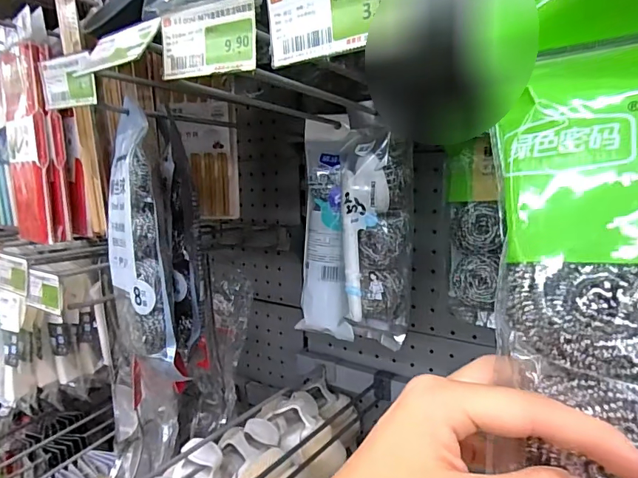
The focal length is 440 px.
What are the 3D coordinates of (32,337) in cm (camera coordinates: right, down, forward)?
(-45.2, 15.6, 65.3)

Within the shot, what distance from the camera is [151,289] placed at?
401 millimetres

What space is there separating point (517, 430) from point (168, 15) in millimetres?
295

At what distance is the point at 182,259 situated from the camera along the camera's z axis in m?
0.45

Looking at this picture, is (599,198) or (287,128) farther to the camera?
(287,128)

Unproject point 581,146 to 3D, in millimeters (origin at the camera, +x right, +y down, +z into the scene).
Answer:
(98, -35, 176)

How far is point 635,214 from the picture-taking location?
169mm

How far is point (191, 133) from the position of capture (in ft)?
2.00

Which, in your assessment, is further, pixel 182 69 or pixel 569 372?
pixel 182 69

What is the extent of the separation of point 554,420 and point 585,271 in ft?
0.18

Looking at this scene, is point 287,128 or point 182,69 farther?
point 287,128

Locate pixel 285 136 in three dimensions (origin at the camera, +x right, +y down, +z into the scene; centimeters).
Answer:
(-6.2, -18.4, 78.2)

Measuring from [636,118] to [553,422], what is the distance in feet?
0.37

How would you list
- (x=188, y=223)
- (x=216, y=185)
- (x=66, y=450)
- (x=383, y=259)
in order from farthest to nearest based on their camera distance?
(x=66, y=450)
(x=216, y=185)
(x=383, y=259)
(x=188, y=223)

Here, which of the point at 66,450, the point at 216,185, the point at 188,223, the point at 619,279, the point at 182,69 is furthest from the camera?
the point at 66,450

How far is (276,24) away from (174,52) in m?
0.08

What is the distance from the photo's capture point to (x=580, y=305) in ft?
0.56

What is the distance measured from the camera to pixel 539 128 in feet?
0.61

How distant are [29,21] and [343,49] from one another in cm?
45.1

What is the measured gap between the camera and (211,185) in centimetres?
64.1

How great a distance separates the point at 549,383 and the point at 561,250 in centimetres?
5.1

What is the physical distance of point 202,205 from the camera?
2.117ft

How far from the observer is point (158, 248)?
1.294 ft
